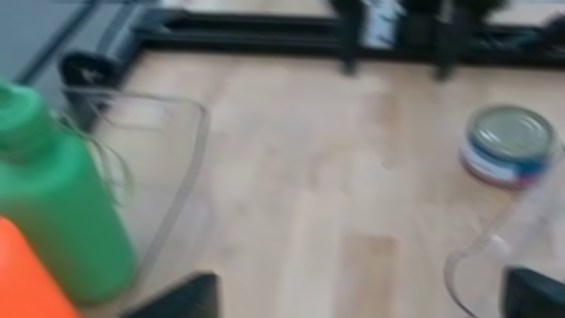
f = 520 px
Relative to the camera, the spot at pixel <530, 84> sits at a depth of 61 centimetres.
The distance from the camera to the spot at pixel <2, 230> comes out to 32 centimetres.
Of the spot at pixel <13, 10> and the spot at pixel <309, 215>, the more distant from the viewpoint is the spot at pixel <13, 10>.
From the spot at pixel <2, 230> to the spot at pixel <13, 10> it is 263 centimetres.
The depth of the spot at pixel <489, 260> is 44 centimetres.
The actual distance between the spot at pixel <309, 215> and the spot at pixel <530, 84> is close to 33 centimetres.
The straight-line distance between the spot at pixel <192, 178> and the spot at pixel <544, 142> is 34 centimetres.
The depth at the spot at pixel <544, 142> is 48 centimetres.
